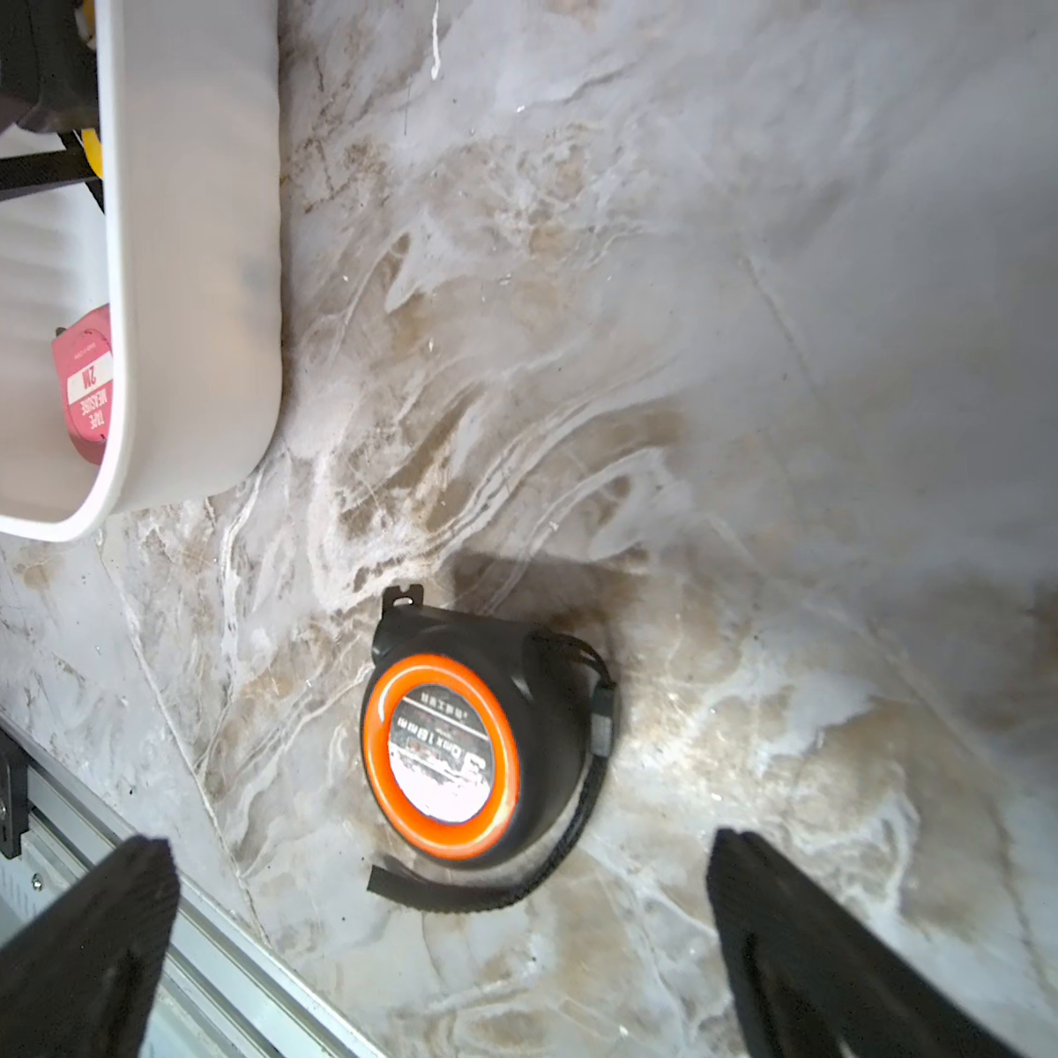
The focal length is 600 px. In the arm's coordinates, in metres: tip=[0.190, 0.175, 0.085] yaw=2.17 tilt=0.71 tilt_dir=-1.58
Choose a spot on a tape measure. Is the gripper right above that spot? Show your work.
Tape measure: pixel (484, 729)
Spot straight below the gripper: (573, 750)
Error right in the image ≈ -0.015 m
Error up in the image ≈ 0.004 m
Image right, in the arm's axes = (cos(yaw), sin(yaw)) = (cos(2.17), sin(2.17)) = (-0.564, 0.826)
Image up, in the arm's axes = (-sin(yaw), cos(yaw)) = (-0.826, -0.564)
Move = error right · image right + error up · image up = -0.015 · (-0.564, 0.826) + 0.004 · (-0.826, -0.564) = (0.005, -0.015) m
New position = tip + move = (0.190, 0.175) + (0.005, -0.015) = (0.195, 0.160) m
Distance to move = √(0.005² + (-0.015)²) = 0.016 m
Lined up (within 0.02 m)? 0.016 < 0.02, so yes
